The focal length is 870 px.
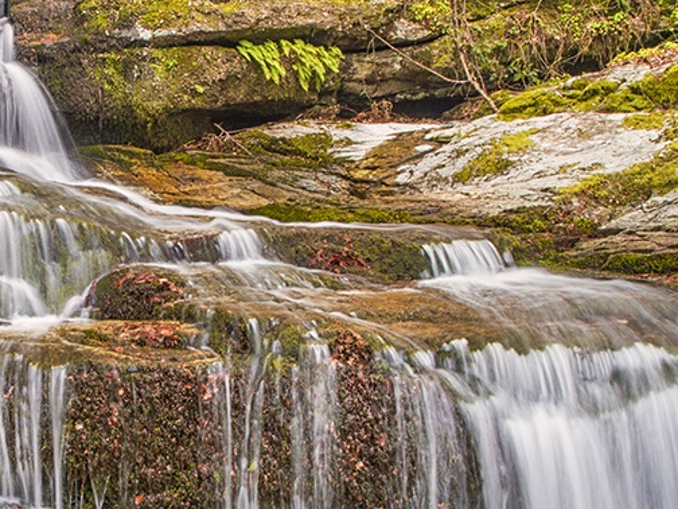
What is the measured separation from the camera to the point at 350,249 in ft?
25.0

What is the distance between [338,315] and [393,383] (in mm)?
692

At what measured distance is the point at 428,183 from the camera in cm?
978

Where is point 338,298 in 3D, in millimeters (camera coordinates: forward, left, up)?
(6336, 21, -314)

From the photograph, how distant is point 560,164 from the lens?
9462 millimetres

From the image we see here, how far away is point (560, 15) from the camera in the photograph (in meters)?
13.0

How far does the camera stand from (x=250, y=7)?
10.8 meters

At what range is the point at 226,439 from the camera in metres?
5.15

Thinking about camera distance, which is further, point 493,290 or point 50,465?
point 493,290

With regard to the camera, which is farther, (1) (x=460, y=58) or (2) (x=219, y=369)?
(1) (x=460, y=58)

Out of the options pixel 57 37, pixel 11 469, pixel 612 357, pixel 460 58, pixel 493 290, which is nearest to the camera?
pixel 11 469

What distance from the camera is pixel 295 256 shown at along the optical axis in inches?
297

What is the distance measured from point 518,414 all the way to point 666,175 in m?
4.10

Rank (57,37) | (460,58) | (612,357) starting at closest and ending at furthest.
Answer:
(612,357)
(57,37)
(460,58)

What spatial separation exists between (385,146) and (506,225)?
7.76 feet

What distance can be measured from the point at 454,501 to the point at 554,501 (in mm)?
596

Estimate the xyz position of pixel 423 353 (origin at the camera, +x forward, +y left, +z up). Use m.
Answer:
(5.56, -0.50, -0.61)

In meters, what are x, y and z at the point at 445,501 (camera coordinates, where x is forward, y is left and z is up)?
(5.35, -0.61, -1.47)

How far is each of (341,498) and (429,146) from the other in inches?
234

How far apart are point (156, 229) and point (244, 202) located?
5.65 ft

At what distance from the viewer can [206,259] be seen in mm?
7381

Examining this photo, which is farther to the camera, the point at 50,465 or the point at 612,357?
the point at 612,357

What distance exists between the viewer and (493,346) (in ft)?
18.8
